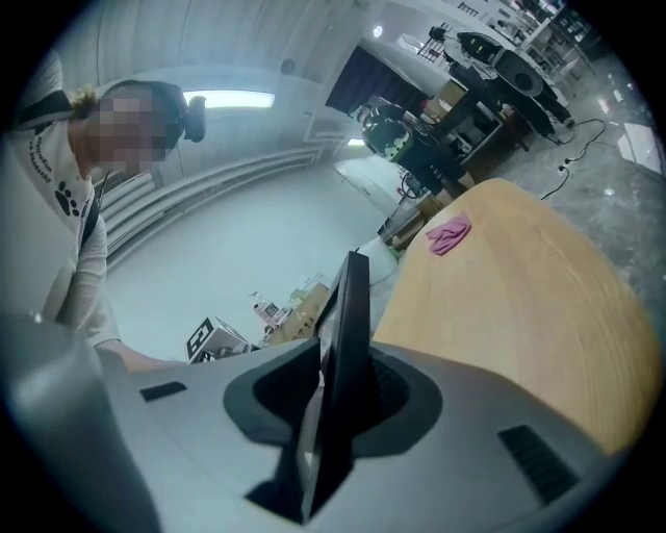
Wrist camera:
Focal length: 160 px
(1) I'd like the distance from the camera to the surface at (330, 251). In centimeters, please. A rough figure will do. Say it as you would aloud.
Solution: Two hundred twenty-seven centimetres.
(2) I'd like the distance from the camera to the surface at (201, 230). In centimeters, please. A rough figure will do. Say it as you would aloud.
Solution: One hundred fifty-nine centimetres.
(3) I'd like the distance from the camera to the surface at (196, 238). In centimeters, please. A rough figure will do. Say it as you would aloud.
Solution: One hundred fifty-two centimetres.
(4) I'd like the distance from the camera to the pink cloth at (451, 235). In centimeters, please. A rough figure will do. Say it as you would aloud.
Solution: Forty-one centimetres.
(5) I'd like the distance from the camera to the surface at (348, 239). In centimeters, please. A rough figure will do. Say it as you would aloud.
Solution: Two hundred fifty-five centimetres.
(6) I'd like the distance from the camera to the surface at (210, 191). In centimeters, please. A rough figure will do. Say it as you would aloud.
Solution: One hundred seventy-seven centimetres.
